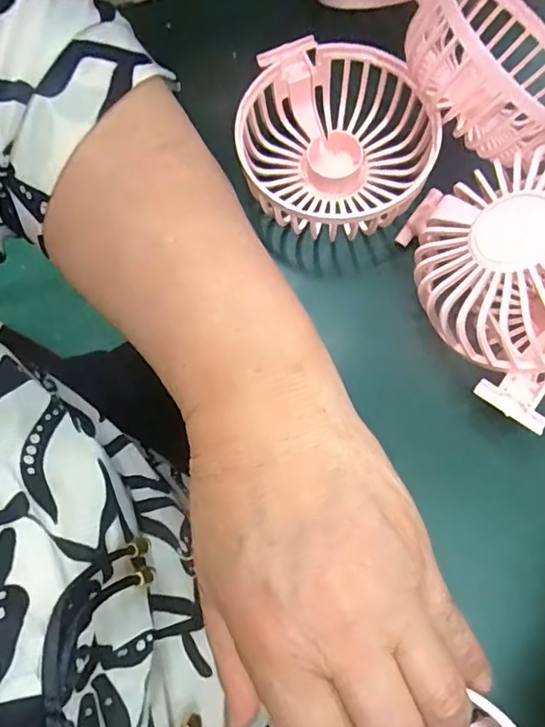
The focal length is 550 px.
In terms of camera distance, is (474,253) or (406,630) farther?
(474,253)

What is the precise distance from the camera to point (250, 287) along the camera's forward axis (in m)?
0.20

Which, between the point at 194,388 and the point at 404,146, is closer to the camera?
the point at 194,388

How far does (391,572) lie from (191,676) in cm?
17.5

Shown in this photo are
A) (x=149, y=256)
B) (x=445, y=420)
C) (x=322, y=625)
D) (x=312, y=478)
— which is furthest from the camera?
(x=445, y=420)

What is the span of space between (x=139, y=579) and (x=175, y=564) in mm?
66

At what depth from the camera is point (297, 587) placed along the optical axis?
0.16 metres

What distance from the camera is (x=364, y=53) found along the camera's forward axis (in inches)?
10.06

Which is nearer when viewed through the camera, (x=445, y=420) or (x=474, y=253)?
(x=474, y=253)

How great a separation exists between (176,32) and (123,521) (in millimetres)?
274

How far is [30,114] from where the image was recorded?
212mm

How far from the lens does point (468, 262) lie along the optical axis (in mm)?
214

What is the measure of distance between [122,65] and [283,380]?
5.69 inches

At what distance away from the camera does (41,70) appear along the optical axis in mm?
217

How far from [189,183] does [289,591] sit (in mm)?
151

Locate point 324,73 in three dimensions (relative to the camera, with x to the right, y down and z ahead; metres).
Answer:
(0.025, -0.141, 0.270)

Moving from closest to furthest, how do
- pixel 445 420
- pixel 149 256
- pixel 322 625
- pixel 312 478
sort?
pixel 322 625, pixel 312 478, pixel 149 256, pixel 445 420

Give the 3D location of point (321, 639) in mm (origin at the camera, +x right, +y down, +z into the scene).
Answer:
(14, 80, 157)

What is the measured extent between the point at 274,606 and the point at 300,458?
4.6 cm

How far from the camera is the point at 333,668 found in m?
0.16

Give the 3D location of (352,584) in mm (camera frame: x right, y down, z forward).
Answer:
(24, 65, 160)

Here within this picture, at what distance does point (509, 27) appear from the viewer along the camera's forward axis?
0.27 metres

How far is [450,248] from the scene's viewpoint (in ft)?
0.73
